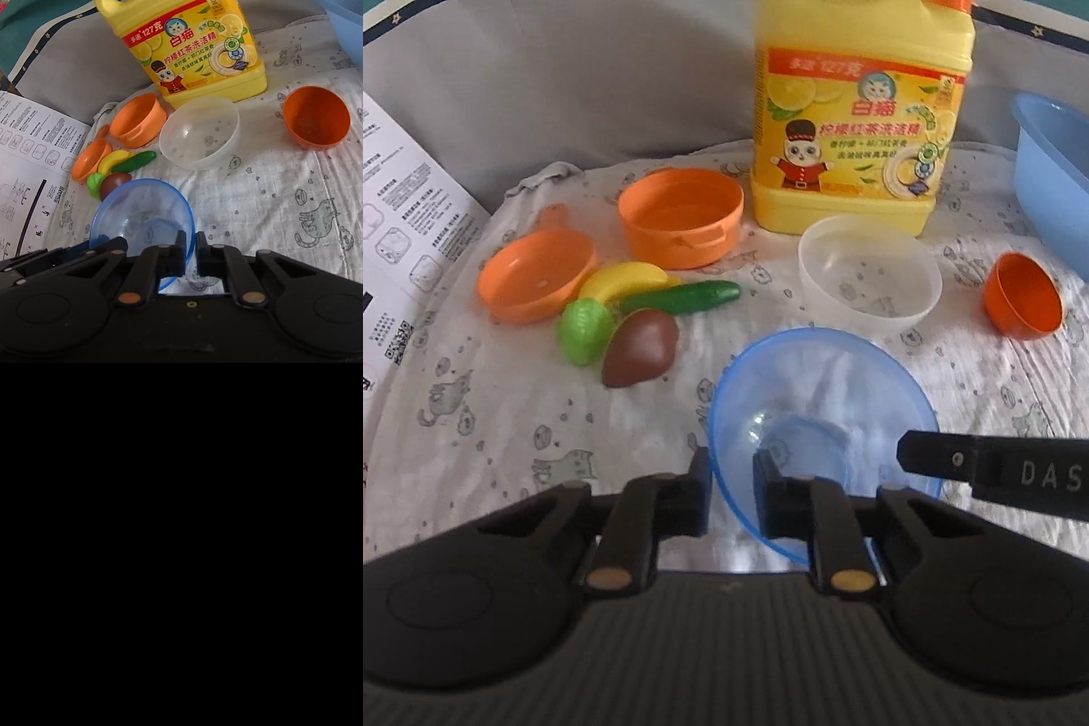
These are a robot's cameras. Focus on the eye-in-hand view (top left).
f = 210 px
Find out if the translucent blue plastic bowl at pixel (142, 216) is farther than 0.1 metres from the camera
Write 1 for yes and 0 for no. 1
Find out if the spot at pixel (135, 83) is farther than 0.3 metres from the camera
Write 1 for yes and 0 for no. 1
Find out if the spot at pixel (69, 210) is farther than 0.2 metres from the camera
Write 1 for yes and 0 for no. 1
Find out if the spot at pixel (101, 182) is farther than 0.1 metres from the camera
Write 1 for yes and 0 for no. 1
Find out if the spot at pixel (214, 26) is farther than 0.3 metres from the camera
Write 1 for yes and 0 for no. 0
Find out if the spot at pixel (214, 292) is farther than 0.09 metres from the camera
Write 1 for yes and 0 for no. 1
